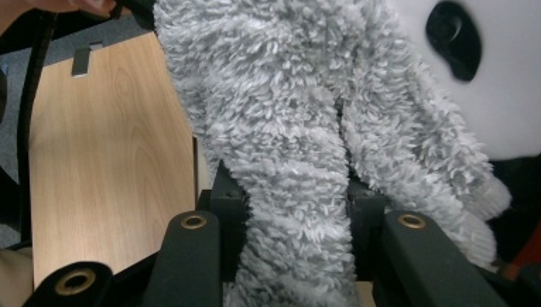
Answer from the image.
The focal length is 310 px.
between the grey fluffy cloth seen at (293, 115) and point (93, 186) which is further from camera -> Point (93, 186).
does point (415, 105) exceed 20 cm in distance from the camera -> No.
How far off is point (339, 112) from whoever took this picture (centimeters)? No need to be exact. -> 8 cm.
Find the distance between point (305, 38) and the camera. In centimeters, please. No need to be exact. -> 8 cm.
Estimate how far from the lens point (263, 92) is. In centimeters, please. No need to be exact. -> 8 cm.
